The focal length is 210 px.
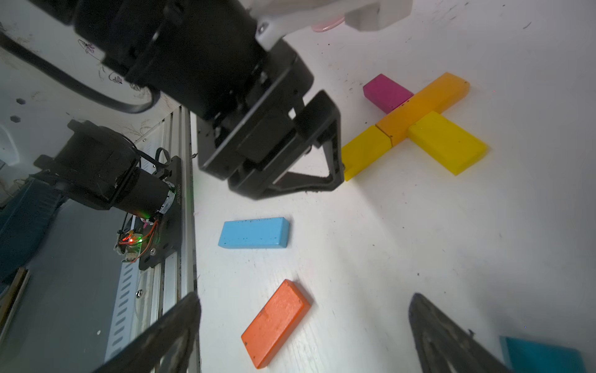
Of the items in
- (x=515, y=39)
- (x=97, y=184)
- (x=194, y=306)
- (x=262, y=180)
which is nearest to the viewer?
(x=194, y=306)

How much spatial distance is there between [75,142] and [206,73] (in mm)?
256

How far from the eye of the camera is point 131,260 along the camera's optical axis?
11.84 inches

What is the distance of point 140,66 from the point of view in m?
0.087

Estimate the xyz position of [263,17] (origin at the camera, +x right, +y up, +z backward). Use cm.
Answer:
(-1.6, 7.1, -9.4)

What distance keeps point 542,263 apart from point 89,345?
48.9 cm

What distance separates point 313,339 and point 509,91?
0.278 metres

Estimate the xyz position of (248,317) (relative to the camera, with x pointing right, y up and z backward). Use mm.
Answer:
(-50, -122, -206)

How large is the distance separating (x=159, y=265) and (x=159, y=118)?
41.7 cm

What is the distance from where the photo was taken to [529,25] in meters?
0.223

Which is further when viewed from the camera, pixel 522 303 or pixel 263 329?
pixel 263 329

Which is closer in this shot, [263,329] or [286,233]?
[263,329]

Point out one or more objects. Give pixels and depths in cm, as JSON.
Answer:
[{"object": "orange block", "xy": [277, 322], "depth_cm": 17.8}, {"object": "light blue block", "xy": [255, 233], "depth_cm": 23.3}]

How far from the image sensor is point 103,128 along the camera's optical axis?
0.261 meters

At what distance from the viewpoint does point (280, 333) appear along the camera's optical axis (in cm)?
17.4

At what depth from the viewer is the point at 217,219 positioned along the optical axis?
291 millimetres

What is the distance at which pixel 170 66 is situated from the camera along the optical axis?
9.0cm

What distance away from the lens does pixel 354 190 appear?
0.220m
